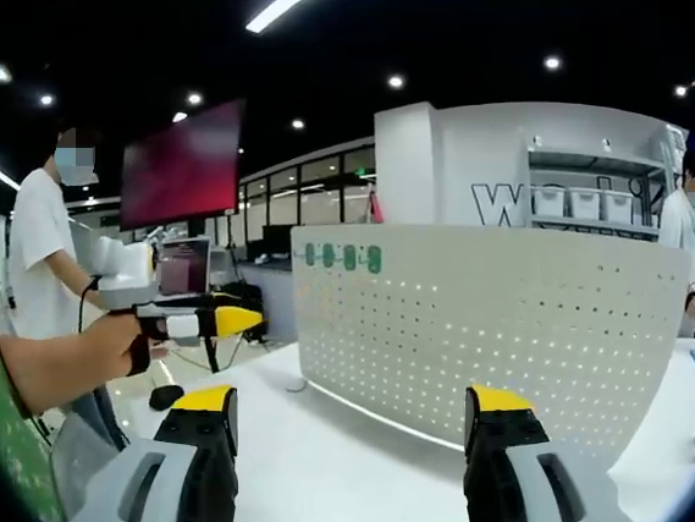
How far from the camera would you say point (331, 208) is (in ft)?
14.10

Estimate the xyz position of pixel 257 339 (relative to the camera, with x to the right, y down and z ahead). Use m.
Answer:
(-0.963, 0.824, 2.539)

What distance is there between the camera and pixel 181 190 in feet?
2.15

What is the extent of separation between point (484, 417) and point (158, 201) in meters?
0.94

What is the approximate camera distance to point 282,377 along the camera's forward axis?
1.960 ft

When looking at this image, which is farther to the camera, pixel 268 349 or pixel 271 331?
pixel 271 331

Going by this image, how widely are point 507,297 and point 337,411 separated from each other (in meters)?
0.40

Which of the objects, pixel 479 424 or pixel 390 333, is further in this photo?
pixel 390 333

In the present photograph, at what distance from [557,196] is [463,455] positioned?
80.61 inches

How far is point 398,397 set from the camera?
0.41 metres

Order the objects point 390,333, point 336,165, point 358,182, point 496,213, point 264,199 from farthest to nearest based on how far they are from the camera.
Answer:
point 264,199
point 336,165
point 358,182
point 496,213
point 390,333

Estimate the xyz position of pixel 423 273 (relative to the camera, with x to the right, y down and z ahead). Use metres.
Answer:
(0.108, 0.017, 0.357)

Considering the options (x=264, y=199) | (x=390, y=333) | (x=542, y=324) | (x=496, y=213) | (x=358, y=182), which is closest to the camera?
(x=542, y=324)

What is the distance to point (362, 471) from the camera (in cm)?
30.7

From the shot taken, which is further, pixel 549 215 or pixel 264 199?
pixel 264 199

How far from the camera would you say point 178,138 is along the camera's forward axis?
0.64 meters

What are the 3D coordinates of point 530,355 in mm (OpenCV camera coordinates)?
(240, 121, 259)

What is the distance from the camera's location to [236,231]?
18.039ft

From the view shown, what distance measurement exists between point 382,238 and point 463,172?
2.58 m

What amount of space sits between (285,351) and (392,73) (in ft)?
9.88

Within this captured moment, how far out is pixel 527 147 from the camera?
5.015ft

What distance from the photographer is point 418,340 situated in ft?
1.22

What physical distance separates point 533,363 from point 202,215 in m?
0.82
